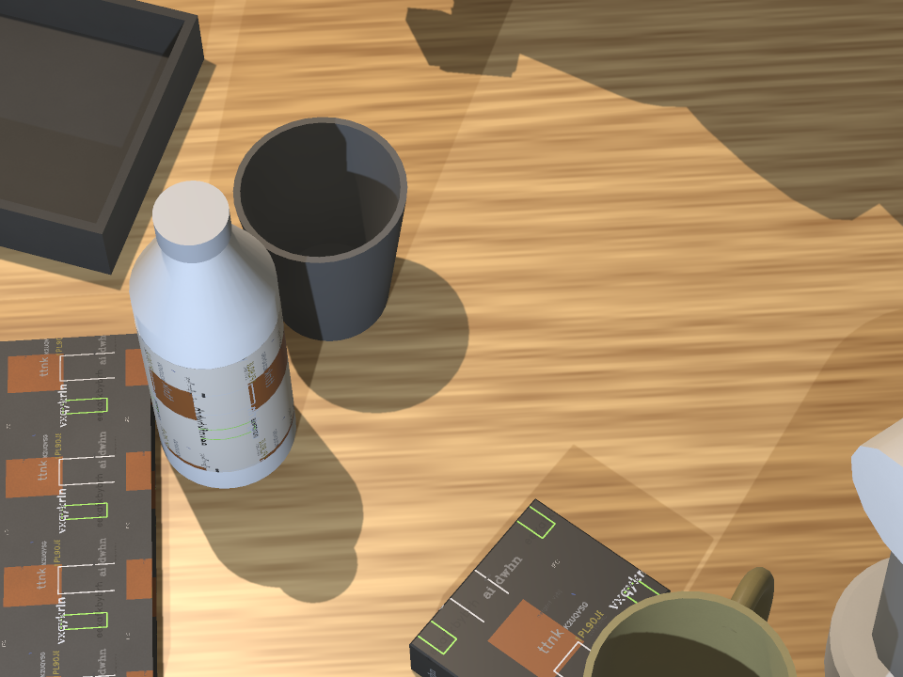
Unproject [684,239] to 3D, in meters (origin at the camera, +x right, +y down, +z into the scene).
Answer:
(0.105, -0.045, 1.374)

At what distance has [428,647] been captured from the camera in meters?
1.245

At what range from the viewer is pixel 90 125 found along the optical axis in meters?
1.409

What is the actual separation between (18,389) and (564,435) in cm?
23.8

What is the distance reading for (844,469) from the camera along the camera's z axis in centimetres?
131.3

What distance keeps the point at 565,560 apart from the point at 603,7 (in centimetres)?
30.6

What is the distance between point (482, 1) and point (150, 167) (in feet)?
0.594

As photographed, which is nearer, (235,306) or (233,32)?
(235,306)

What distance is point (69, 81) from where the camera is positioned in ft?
4.664

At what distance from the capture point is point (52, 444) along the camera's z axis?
1.305 meters

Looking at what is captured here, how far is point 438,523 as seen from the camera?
130.4 centimetres

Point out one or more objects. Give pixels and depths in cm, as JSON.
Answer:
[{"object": "cup", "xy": [325, 213], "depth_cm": 135.6}]

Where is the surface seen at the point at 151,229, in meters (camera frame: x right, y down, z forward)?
(-0.136, -0.049, 1.382)

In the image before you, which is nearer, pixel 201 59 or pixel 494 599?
pixel 494 599

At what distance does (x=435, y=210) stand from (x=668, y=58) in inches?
5.40

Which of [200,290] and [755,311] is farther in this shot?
[755,311]

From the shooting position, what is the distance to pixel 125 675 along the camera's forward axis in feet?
4.100

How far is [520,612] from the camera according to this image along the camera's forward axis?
1.253 m
